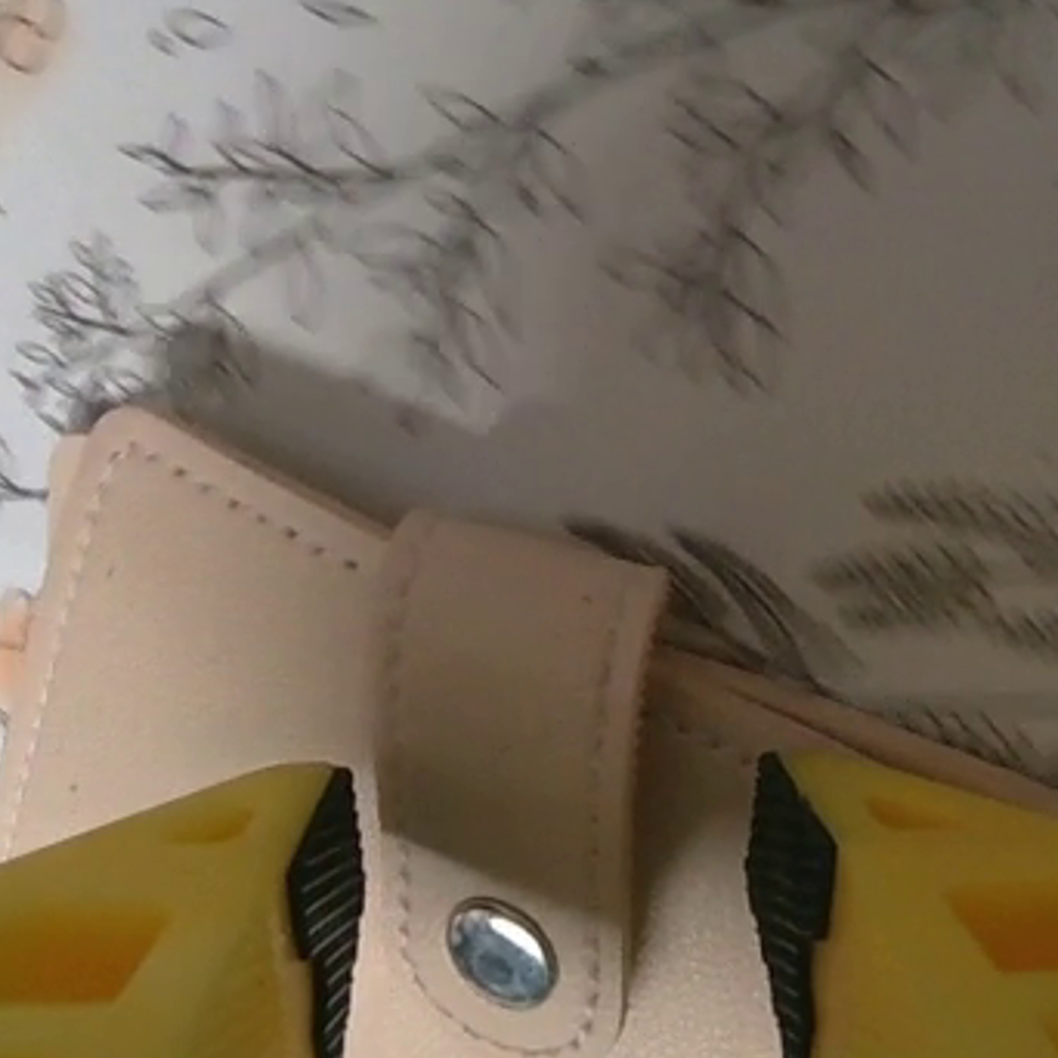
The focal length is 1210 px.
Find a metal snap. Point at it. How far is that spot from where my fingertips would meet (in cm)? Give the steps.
Where the fingertips would meet: pixel (562, 812), depth ≈ 9.3 cm
Metal snap: pixel (499, 948), depth ≈ 10.4 cm
Ahead = object depth − fingertip depth = 10.4 − 9.3 = 1.1 cm
Right of the fingertips ≈ -0.5 cm
Down from the fingertips ≈ 1.6 cm
Distance = √(ahead² + right² + down²) = √(1.1² + (-0.5)² + 1.6²) = 2.0 cm
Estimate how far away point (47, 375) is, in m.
0.121
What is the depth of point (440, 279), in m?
0.102
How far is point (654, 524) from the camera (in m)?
0.100
